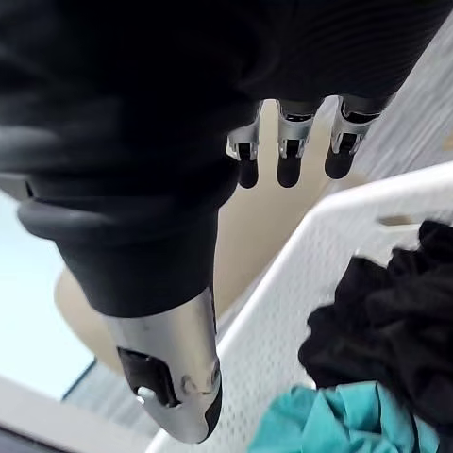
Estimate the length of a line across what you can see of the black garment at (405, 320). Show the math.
Actual span ≈ 14.2 cm
Opposite edges: (383, 382), (440, 224)
Span in pixels = √((440 − 383)² + (382 − 224)²) = 168 px
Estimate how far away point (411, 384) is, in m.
0.184
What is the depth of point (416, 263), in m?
0.253
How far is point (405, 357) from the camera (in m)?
0.193
